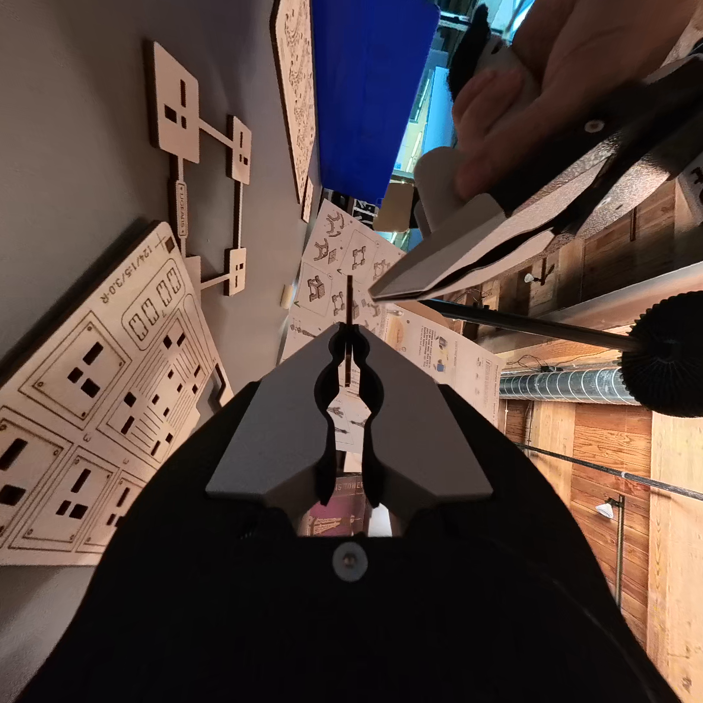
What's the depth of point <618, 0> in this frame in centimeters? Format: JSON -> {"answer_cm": 10.5}
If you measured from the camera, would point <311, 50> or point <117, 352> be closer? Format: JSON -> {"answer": "point <117, 352>"}
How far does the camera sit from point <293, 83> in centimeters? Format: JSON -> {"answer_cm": 22.5}
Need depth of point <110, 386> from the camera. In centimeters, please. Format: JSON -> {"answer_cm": 8.8}
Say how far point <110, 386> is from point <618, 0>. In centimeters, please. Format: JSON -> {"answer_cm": 21.1}
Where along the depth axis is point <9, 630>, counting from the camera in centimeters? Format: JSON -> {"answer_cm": 7.2}
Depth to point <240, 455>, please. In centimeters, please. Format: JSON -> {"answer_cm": 7.1}
